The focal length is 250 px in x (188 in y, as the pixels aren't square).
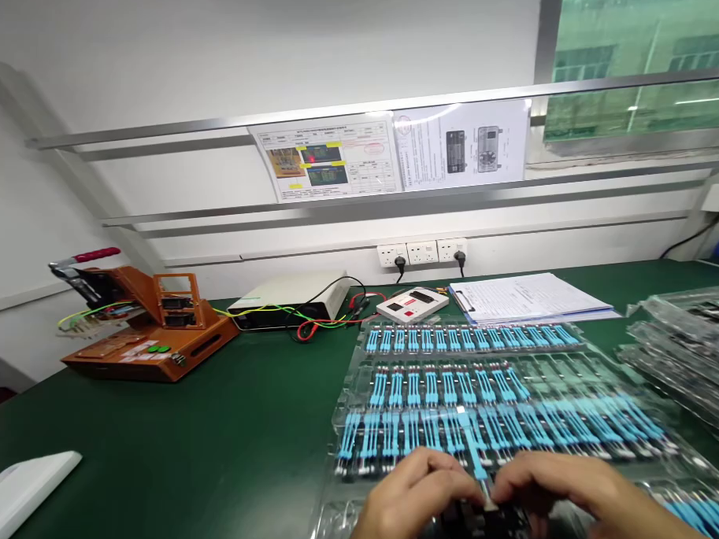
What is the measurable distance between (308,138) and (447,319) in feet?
1.942

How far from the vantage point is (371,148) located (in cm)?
53.6

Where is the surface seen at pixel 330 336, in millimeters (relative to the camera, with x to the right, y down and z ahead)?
(-58, 194, 565)

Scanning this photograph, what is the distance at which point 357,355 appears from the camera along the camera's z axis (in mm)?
444

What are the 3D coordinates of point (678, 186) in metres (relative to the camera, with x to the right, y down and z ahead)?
(0.855, -0.299, 0.515)

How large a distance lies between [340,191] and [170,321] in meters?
0.520

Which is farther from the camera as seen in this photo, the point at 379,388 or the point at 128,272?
the point at 128,272

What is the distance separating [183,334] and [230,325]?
7.8 centimetres

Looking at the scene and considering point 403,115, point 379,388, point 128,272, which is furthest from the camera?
point 128,272

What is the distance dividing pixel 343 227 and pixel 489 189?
0.437 m

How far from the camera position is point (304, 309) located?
1.810 ft

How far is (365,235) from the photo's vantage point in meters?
0.756

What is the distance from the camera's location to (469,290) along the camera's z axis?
62.4 cm

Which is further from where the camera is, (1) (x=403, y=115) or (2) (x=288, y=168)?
(2) (x=288, y=168)

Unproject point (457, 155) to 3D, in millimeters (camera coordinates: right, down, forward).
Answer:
(218, -337, 516)

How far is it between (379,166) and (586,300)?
620 millimetres

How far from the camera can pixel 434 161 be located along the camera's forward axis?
0.528 metres

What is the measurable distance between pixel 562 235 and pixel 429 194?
48.4 cm

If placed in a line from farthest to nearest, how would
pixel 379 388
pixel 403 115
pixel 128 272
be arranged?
1. pixel 128 272
2. pixel 403 115
3. pixel 379 388

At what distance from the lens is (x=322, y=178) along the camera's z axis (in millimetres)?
598

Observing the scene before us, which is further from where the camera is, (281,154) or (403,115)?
(281,154)

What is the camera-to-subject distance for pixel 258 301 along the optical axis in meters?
0.602

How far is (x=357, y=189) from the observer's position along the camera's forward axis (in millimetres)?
597
